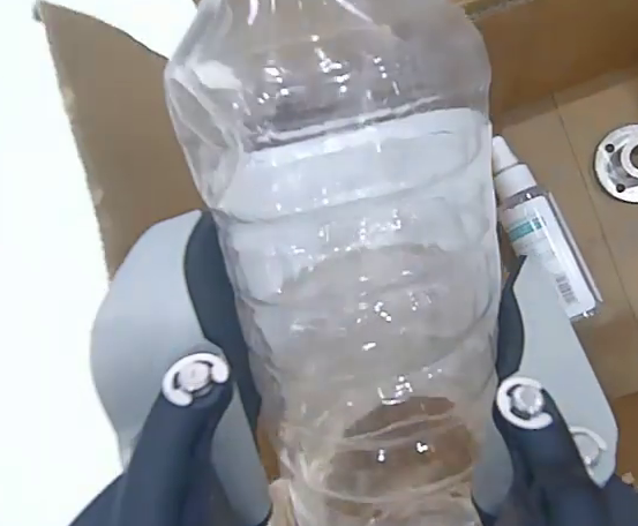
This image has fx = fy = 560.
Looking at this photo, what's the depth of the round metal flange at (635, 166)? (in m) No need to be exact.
Close to 0.37 meters.
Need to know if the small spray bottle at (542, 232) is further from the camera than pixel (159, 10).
No.
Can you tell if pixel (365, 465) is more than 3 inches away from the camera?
Yes.
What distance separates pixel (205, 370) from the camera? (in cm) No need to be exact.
9 centimeters or so.
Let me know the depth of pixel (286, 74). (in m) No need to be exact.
Close to 0.10 meters.
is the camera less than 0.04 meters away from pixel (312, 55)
No.
